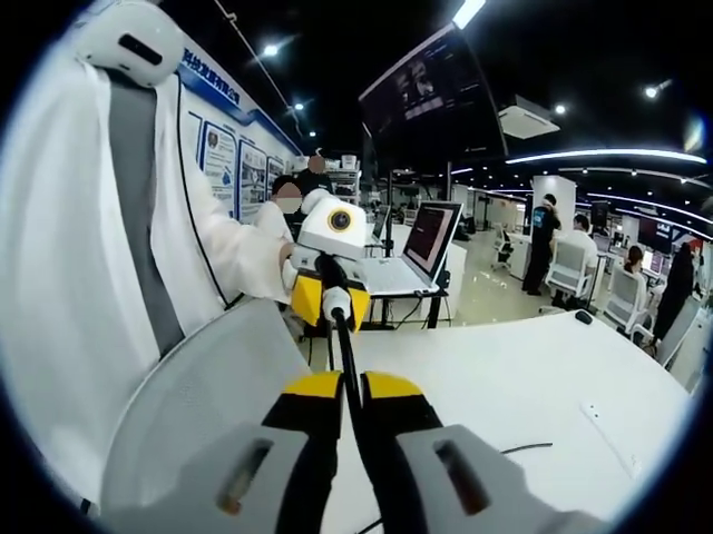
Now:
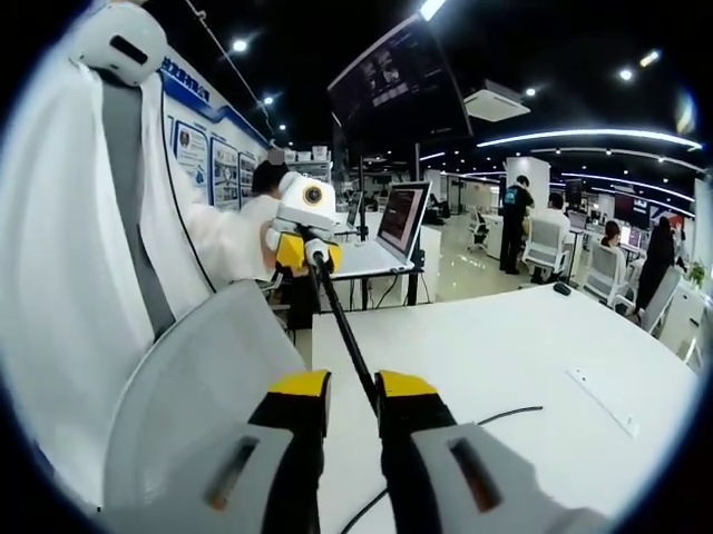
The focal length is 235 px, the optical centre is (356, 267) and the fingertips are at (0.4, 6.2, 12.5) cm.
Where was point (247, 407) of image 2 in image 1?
[259, 413]
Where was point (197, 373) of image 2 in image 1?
[205, 392]
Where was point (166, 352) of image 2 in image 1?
[174, 370]
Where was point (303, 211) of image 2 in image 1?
[328, 238]
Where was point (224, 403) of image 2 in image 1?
[232, 420]
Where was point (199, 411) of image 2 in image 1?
[205, 429]
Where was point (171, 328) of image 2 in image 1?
[179, 345]
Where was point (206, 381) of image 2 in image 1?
[215, 403]
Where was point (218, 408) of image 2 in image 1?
[225, 428]
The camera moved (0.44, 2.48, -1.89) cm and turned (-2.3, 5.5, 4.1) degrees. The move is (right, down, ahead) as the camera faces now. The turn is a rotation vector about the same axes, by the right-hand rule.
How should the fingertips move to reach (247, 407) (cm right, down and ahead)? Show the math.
Same point in image 1: (259, 413)
Lens distortion: too large to triangulate
Depth ≈ 25.6 cm
Right of the camera ≈ -15.1 cm
Down from the camera ≈ 19.4 cm
From the fingertips = (right, down, depth) - fingertips = (-15.1, 19.4, 25.6) - (0.4, 6.2, 12.5) = (-15.5, 13.2, 13.1) cm
Would closing now pinch that exact spot? no
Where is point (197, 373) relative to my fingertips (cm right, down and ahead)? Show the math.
Same point in image 1: (205, 392)
Lens distortion: too large to triangulate
Depth ≈ 20.5 cm
Right of the camera ≈ -18.4 cm
Down from the camera ≈ 12.3 cm
From the fingertips = (right, down, depth) - fingertips = (-18.4, 12.3, 20.5) - (0.4, 6.2, 12.5) = (-18.8, 6.1, 8.0) cm
Would closing now pinch that exact spot? no
